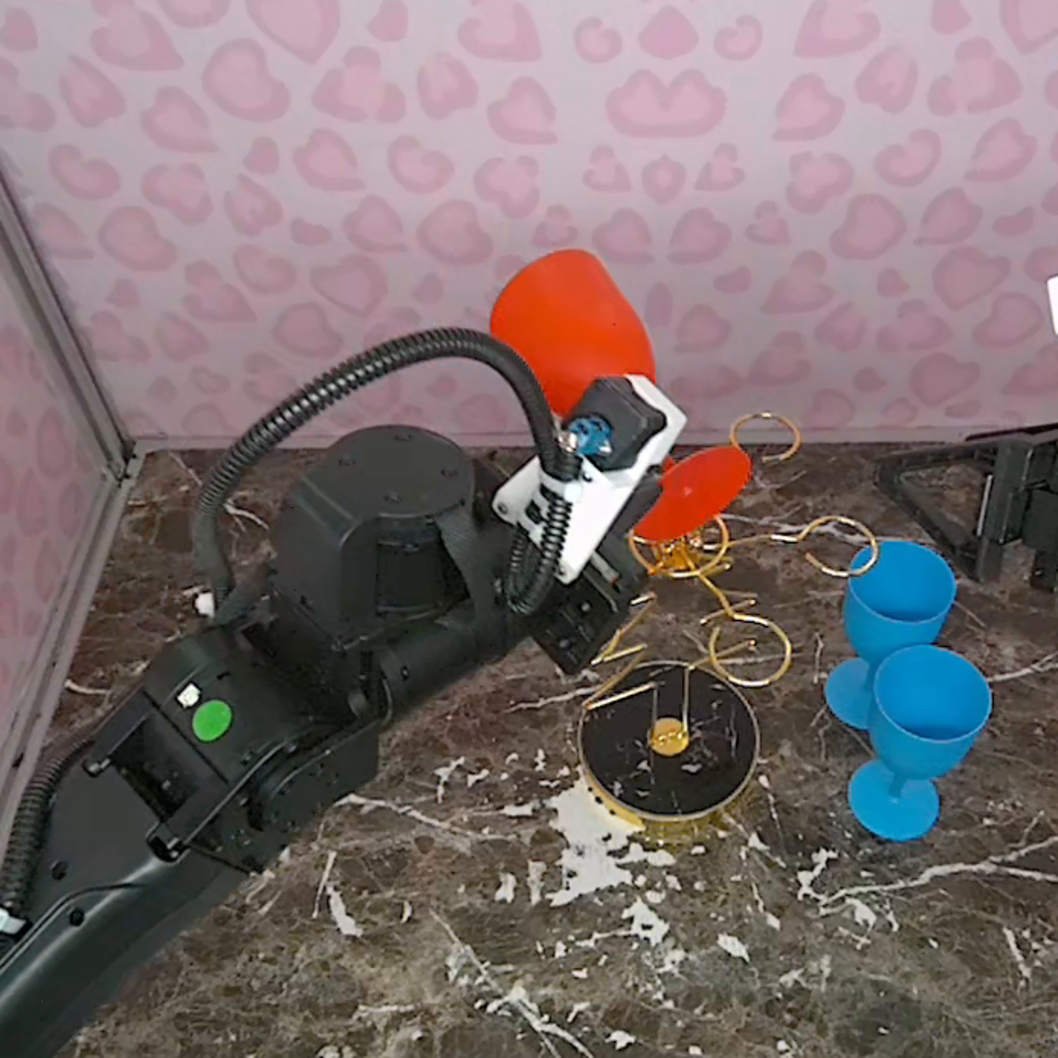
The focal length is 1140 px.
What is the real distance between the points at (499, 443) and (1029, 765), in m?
0.616
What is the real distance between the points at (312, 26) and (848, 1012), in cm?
87.9
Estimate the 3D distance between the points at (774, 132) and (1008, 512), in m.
0.622
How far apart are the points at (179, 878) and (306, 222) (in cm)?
78.5
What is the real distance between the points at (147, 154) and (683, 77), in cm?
47.4
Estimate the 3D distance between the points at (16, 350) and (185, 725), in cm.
82.0
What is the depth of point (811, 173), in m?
1.029
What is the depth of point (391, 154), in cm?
102.1
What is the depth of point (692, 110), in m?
0.987
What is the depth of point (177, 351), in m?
1.178
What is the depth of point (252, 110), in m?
0.980
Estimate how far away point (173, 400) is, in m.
1.227
